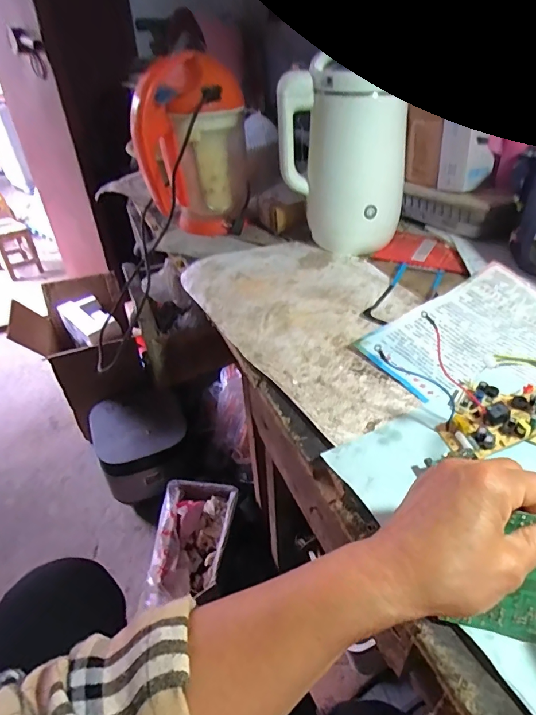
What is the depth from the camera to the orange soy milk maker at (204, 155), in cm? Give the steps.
Opposite edges: (185, 50), (191, 233)
Physical size parallel to the image plane: about 35.2 cm
Apparent size = sqrt((191 - 185)^2 + (233 - 50)^2) = 183 px
Focal length: about 420 px
Depth = focal length * physical size / apparent size = 420 * 35.2 / 183 = 80.8 cm
